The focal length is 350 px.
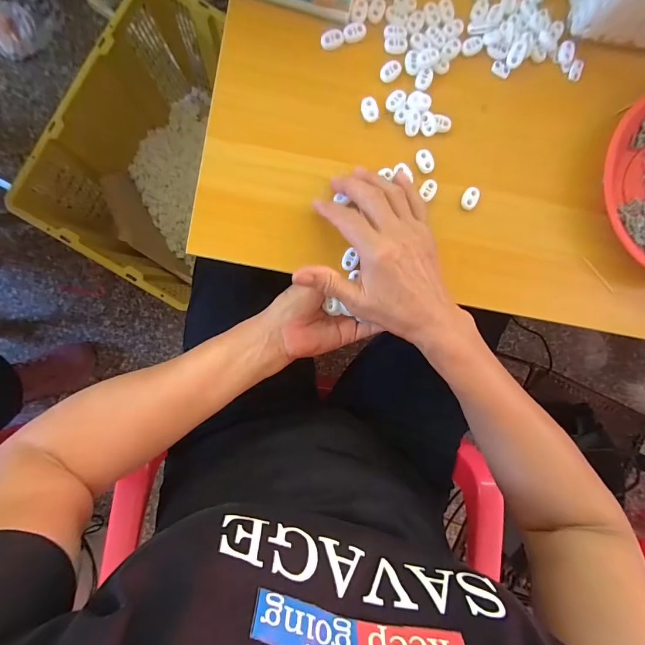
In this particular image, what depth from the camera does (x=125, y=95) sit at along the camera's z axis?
665 mm

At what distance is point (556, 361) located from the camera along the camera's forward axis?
0.932 meters

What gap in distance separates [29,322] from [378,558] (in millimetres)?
935

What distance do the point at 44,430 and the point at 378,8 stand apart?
0.472 meters

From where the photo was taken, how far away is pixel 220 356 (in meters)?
0.323

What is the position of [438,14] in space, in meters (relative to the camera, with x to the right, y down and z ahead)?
(0.112, -0.299, 0.338)

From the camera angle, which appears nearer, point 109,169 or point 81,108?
point 81,108

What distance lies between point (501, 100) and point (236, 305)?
35.9 cm

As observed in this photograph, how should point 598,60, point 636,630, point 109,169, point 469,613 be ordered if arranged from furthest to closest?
point 109,169, point 598,60, point 636,630, point 469,613

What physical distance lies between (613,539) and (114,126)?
0.922 metres

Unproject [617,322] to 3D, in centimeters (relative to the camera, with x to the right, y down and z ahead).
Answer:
(31.4, 0.0, 37.1)

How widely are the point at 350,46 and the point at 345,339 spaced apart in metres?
0.286

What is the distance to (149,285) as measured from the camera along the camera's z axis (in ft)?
1.989

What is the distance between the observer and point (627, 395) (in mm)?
942

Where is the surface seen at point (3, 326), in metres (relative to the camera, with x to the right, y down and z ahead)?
(-0.718, 0.010, 0.783)

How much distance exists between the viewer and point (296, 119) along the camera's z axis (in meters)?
0.332

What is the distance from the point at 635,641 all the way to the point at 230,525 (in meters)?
0.257

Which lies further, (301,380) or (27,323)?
(27,323)

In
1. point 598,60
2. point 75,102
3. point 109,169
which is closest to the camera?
point 598,60

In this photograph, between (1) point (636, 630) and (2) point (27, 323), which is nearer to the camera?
(1) point (636, 630)

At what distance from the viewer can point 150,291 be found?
60.3 cm

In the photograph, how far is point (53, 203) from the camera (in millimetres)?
641

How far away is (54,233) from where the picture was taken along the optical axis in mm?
580
